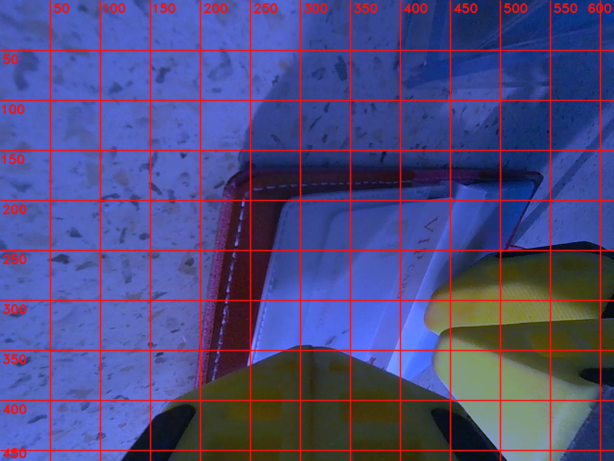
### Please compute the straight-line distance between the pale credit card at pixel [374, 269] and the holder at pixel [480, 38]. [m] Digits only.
0.070

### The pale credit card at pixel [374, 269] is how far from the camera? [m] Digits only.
0.110

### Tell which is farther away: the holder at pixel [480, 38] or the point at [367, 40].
holder at pixel [480, 38]

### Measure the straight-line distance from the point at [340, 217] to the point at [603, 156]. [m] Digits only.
0.239

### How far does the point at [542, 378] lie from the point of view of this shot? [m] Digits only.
0.090

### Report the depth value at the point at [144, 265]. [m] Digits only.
0.072

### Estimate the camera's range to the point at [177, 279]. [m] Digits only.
0.078

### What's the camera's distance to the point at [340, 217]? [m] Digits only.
0.090

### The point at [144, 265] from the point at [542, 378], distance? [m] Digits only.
0.095

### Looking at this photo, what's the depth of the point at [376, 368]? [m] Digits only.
0.077

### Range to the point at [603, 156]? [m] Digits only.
0.238

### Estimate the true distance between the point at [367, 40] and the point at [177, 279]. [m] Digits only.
0.064

